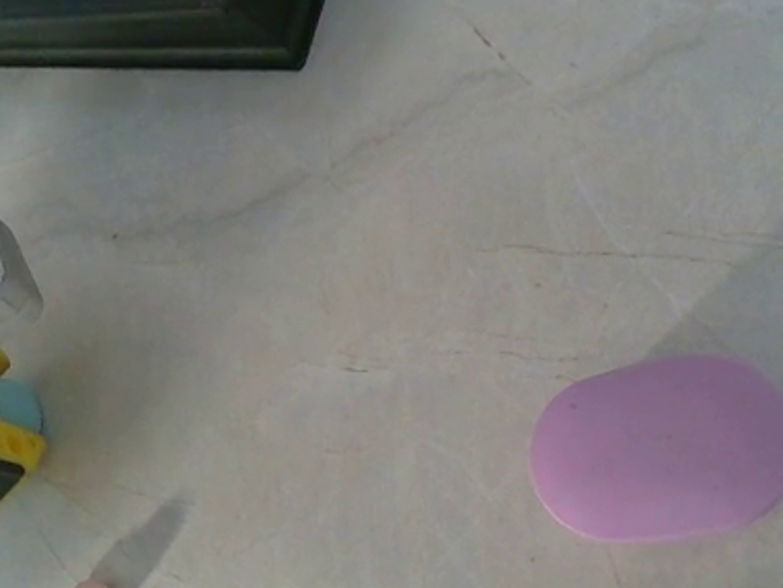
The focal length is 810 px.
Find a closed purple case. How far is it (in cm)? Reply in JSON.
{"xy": [664, 451], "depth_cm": 18.2}
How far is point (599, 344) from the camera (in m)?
0.22
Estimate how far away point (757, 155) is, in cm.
20.9
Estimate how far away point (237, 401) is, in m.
0.29
